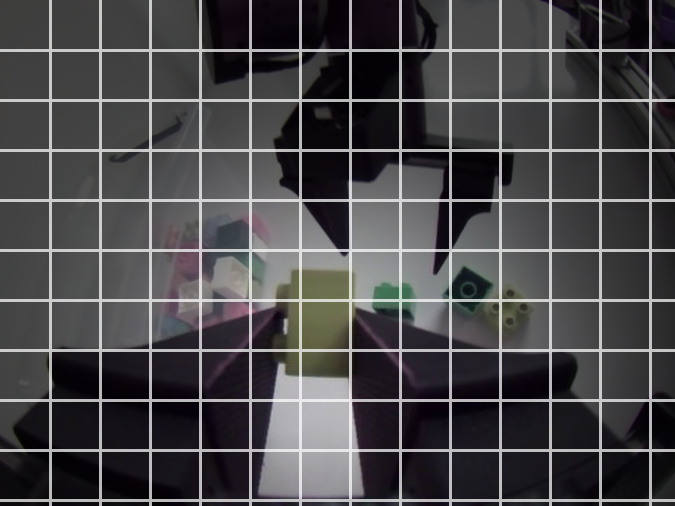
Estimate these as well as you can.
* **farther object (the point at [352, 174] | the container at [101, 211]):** The container at [101, 211].
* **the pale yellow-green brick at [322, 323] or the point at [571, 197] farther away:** The point at [571, 197].
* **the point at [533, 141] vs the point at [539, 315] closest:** The point at [539, 315].
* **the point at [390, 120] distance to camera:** 13.6 centimetres.
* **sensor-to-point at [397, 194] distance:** 33.3 centimetres.
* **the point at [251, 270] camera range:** 31.6 centimetres.
